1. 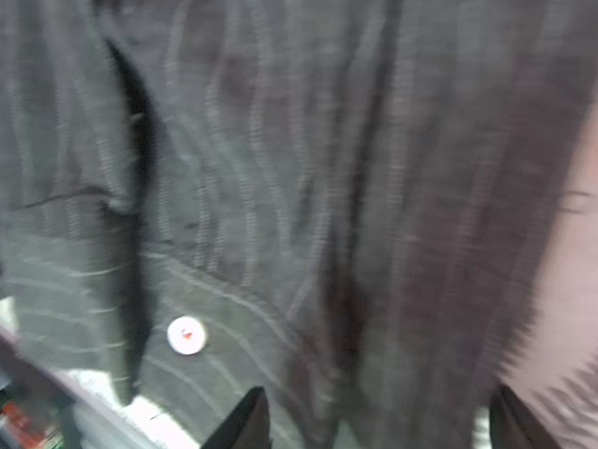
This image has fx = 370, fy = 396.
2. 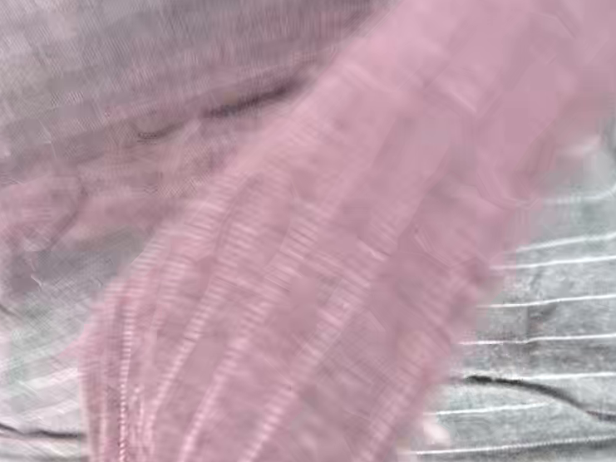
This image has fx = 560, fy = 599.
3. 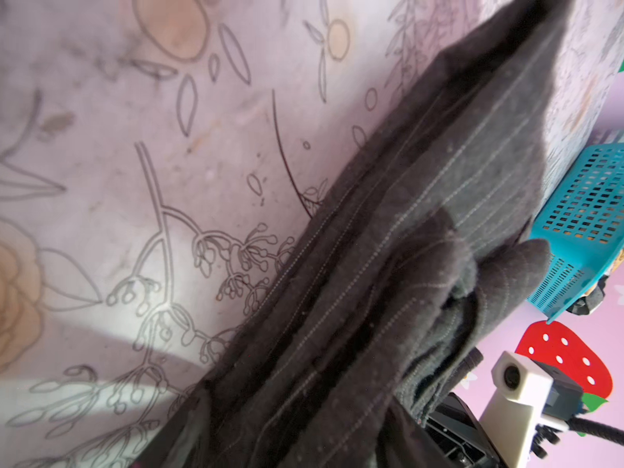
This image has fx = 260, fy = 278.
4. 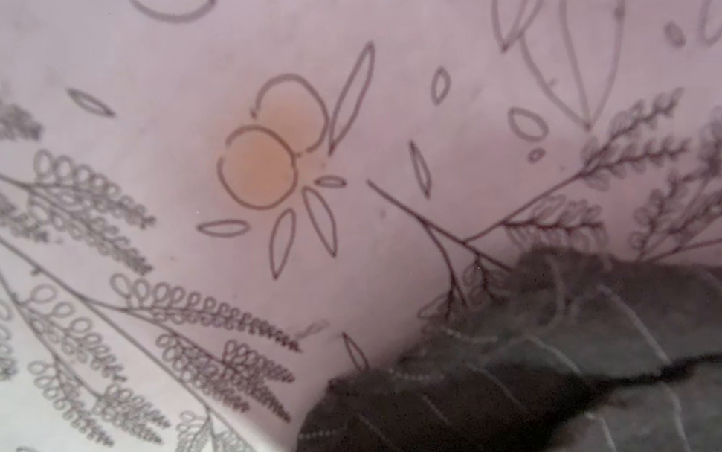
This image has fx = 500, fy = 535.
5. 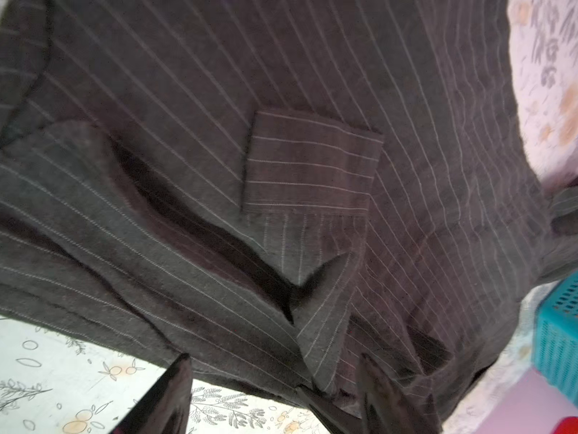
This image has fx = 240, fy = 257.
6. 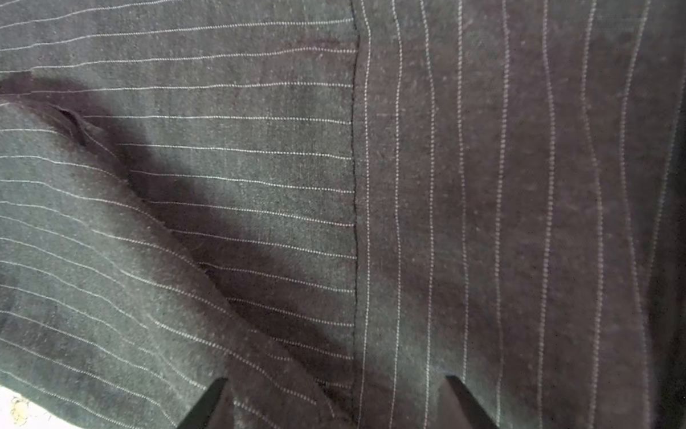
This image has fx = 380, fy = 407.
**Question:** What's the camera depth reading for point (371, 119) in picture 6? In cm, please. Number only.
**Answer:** 13.2

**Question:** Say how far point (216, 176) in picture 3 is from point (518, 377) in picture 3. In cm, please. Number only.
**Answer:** 26.5

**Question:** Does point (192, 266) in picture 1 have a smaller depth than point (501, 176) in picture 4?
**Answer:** no

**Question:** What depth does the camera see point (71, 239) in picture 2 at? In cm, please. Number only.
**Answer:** 20.8

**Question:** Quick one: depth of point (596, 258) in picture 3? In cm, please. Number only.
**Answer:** 41.6

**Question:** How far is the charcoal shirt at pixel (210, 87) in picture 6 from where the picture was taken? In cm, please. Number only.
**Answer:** 15.6

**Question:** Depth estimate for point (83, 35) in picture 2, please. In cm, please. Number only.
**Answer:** 20.4

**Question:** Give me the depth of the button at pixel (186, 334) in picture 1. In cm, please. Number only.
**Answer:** 12.4

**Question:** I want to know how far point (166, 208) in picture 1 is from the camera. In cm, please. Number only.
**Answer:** 12.2

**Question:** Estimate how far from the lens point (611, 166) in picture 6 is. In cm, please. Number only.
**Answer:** 10.2

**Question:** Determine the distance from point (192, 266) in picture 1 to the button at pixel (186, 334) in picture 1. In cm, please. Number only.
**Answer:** 2.1

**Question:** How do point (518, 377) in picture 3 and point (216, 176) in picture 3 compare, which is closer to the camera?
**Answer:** point (216, 176) in picture 3

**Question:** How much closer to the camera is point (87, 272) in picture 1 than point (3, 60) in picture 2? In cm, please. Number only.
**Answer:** 8.1

